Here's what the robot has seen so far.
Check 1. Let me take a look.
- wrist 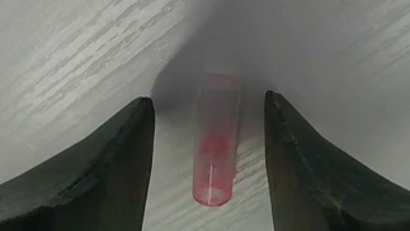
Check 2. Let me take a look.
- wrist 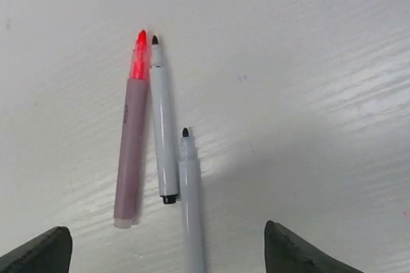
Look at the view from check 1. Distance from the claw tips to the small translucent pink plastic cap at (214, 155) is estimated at 2cm.
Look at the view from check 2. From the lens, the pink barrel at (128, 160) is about 22cm away.
